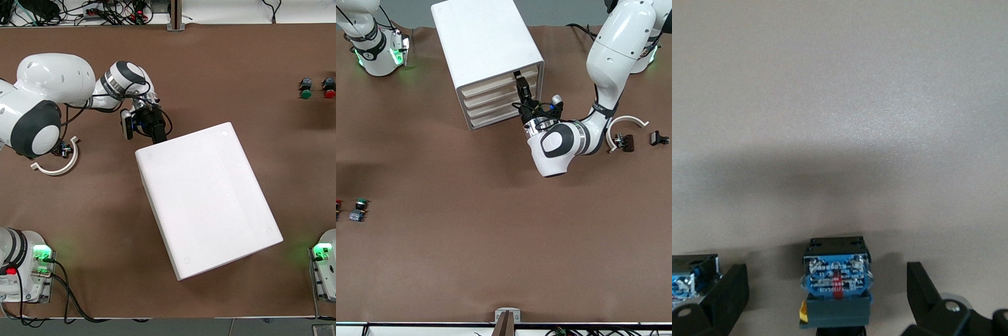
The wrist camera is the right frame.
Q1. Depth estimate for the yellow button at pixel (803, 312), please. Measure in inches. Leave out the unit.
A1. 6.0

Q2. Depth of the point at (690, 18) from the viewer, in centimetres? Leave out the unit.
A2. 15.9

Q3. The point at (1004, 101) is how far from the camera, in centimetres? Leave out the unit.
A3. 15.8

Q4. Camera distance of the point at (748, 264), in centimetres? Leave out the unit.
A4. 17.0

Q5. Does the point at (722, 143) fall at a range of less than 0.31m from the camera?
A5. Yes.

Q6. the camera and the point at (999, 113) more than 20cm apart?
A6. No.

